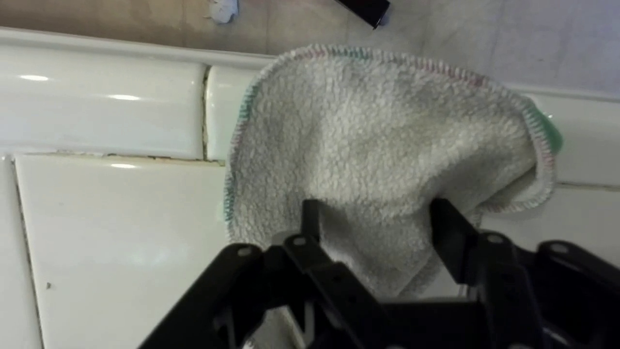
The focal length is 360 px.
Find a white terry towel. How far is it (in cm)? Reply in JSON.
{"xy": [378, 131], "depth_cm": 15.0}
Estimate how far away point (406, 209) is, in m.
0.156
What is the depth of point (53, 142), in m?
0.155
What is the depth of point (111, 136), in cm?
15.7
